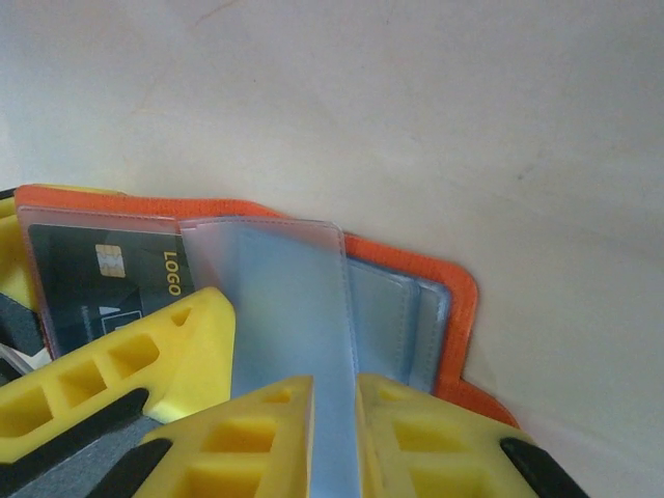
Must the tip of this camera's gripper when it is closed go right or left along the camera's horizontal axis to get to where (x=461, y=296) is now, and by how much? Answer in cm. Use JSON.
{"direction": "right", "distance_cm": 2.8}

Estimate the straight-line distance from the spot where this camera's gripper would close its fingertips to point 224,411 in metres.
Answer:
0.029

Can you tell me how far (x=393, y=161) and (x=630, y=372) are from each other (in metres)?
0.064

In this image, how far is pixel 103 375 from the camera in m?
0.092

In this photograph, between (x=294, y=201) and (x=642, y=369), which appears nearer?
(x=642, y=369)

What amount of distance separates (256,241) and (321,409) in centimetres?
5.5

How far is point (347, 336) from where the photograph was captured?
11.1 centimetres

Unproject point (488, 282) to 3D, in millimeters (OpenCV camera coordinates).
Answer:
(35, 7, 89)

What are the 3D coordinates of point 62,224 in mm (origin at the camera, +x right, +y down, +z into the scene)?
(-80, -7, 121)

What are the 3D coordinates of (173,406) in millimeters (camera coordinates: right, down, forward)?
(-35, 35, 91)

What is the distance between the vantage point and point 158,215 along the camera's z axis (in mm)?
118

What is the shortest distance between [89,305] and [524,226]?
12.7 centimetres

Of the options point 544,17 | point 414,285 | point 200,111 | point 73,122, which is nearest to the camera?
point 544,17

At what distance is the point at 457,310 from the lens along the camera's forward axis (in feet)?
0.309

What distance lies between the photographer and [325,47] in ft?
0.306

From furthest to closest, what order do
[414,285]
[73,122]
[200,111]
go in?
[73,122], [200,111], [414,285]

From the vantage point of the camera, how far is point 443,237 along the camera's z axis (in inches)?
3.61

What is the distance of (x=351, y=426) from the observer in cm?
12.0

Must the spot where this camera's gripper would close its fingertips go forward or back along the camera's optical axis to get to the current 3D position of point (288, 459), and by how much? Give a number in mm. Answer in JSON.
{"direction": "back", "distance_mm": 34}

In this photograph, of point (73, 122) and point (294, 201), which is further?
point (73, 122)

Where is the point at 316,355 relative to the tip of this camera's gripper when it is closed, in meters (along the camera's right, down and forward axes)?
(-0.005, -0.003, 0.024)

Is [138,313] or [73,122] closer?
[138,313]

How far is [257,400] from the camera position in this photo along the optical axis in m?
0.077

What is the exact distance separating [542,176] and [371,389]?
5.3 cm

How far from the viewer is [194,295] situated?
0.373 feet

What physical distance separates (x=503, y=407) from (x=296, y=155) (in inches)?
3.18

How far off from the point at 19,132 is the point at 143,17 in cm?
12.4
